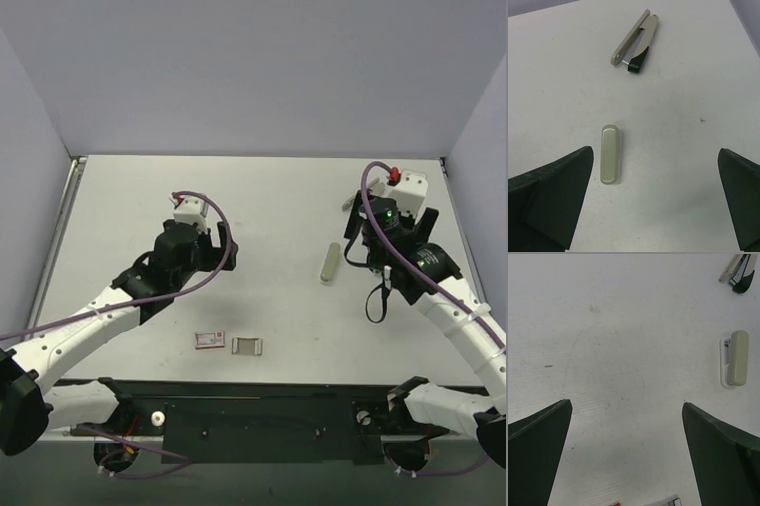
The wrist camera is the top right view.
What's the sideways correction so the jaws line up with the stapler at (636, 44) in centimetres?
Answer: left 4.5 centimeters
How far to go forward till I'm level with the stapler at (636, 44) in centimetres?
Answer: 33.6 centimeters
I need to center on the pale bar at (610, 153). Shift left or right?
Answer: left
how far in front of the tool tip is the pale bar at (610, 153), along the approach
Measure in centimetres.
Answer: 11.3 centimeters
